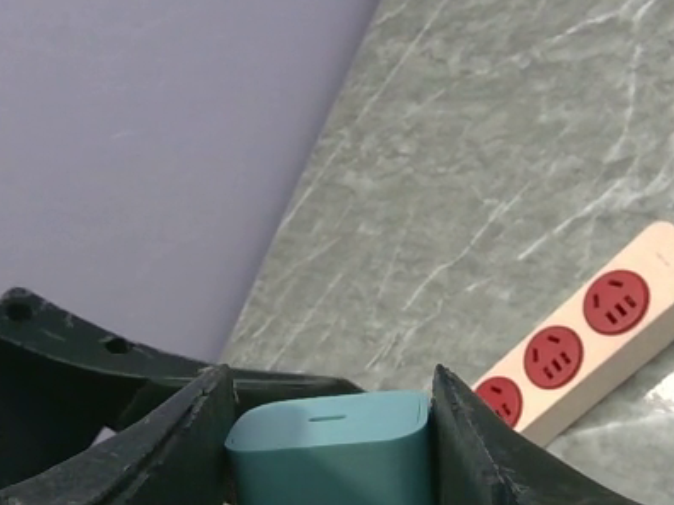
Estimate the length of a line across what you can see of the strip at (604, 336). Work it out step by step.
Actual span ≈ 5.1 cm
Edge pixels: (571, 299), (635, 371)
Apparent span = sqrt((635 - 571)^2 + (371 - 299)^2) = 96 px
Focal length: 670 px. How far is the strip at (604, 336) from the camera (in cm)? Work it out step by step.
Depth = focal length * actual span / apparent span = 670 * 5.1 / 96 = 35.6 cm
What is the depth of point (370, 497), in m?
0.131
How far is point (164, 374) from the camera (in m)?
0.192
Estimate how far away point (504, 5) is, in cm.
54.8
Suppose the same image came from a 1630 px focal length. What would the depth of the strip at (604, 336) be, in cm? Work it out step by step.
Depth = focal length * actual span / apparent span = 1630 * 5.1 / 96 = 86.6 cm
